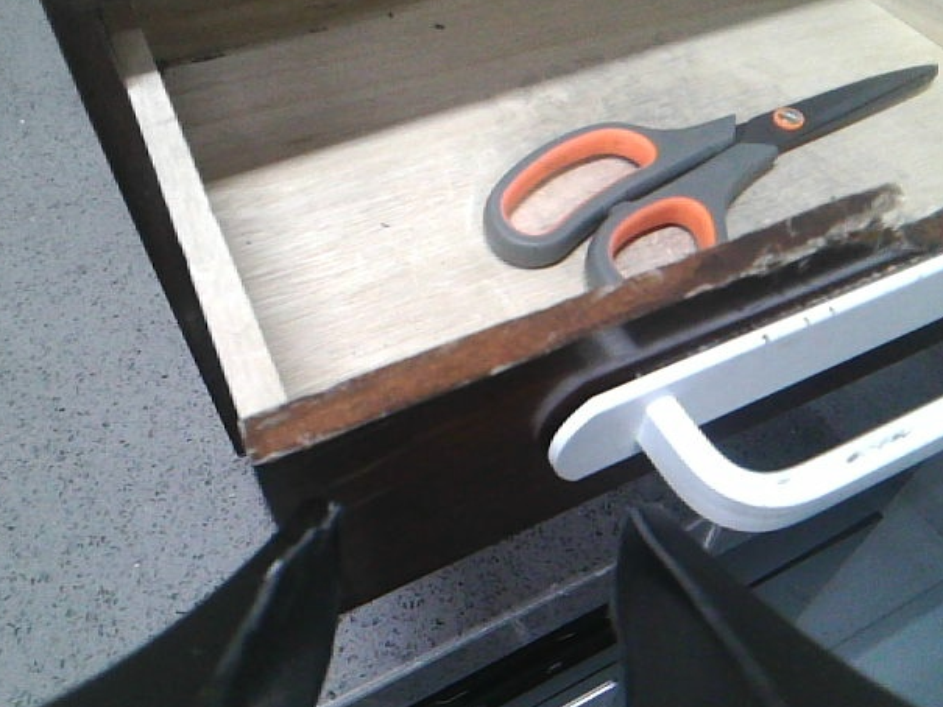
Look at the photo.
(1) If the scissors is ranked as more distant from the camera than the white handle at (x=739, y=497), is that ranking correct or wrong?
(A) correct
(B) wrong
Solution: (A)
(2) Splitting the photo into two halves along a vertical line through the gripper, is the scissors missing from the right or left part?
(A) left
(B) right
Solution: (A)
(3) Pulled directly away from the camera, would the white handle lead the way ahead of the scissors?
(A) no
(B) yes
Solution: (A)
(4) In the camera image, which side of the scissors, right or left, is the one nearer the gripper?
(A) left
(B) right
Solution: (A)
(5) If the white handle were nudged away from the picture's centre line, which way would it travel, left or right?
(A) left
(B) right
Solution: (B)
